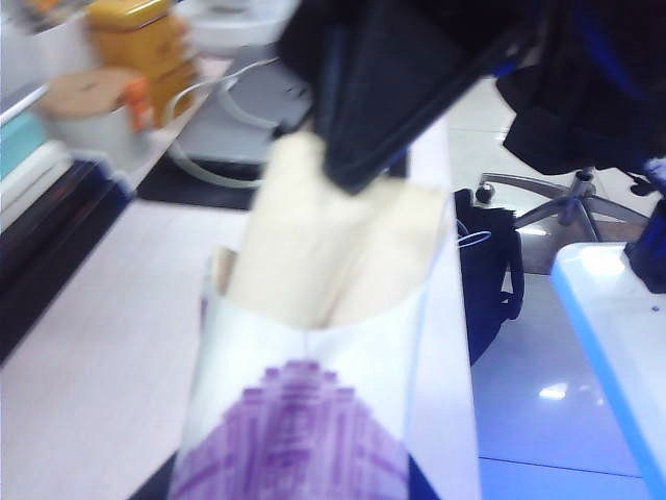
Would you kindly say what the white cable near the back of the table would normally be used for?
Carrying power or data

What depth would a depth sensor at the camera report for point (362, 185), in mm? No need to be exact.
107 millimeters

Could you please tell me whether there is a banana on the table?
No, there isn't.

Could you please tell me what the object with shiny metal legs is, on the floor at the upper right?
The base of a swivel chair

